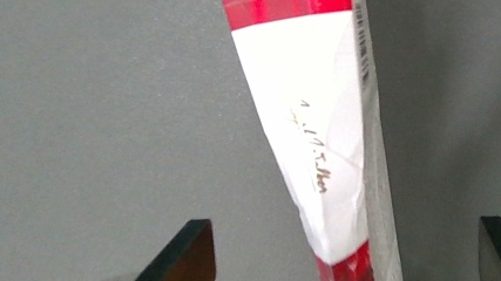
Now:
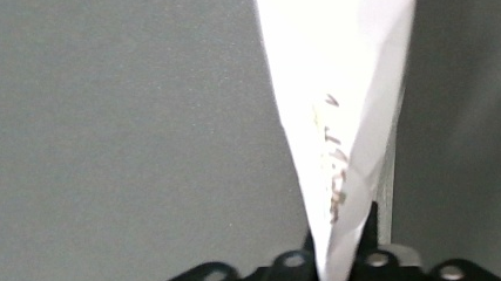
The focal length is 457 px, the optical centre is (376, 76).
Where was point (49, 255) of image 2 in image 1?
[91, 247]
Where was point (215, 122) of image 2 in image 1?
[234, 129]
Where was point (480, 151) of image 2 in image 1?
[464, 152]
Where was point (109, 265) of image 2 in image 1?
[143, 255]
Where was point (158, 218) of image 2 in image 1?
[185, 214]
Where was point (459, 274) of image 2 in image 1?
on the gripper
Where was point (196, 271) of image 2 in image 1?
on the gripper
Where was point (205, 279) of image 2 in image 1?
on the gripper
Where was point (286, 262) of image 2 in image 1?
on the gripper
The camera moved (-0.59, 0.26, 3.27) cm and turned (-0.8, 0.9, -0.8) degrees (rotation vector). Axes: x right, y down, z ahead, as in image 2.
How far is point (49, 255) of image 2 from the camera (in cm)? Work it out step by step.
In image 1: (91, 247)
Lens distortion: small
Corrected for the turn = (91, 247) rotated by (0.8, -0.9, 0.8) degrees = (80, 237)
Disparity in x = 80 − 49 = 31 px
Pixels from centre = 80 − 376 = -296 px
Depth = (focal length × move right − pixels from centre × move ahead) / disparity = (457 × (-0.59) − (-296) × 3.27) / 31 = (-269.63 − (-967.92)) / 31 = 698.29 / 31 = 22.5 cm
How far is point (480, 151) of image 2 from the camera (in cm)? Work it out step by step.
In image 1: (464, 152)
Lens distortion: small
Corrected for the turn = (464, 152) rotated by (0.8, -0.9, 0.8) degrees = (455, 146)
Disparity in x = 455 − 480 = -25 px
Pixels from centre = 455 − 376 = 79 px
Depth = (focal length × move right − pixels from centre × move ahead) / disparity = (457 × (-0.59) − 79 × 3.27) / (-25) = (-269.63 − 258.33) / (-25) = -527.96 / (-25) = 21.1 cm
